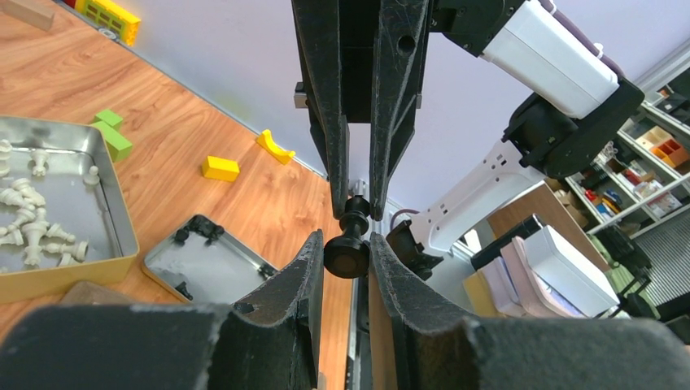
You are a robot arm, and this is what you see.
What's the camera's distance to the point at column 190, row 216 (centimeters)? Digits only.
48.8

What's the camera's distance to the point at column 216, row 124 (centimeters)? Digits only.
65.9

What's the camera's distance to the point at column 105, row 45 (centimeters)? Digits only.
60.5

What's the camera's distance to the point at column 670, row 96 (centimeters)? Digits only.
384.2

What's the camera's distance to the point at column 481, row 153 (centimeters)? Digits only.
81.9

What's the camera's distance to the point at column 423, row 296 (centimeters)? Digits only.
8.3

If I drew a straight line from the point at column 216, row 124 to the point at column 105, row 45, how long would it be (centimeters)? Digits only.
22.4

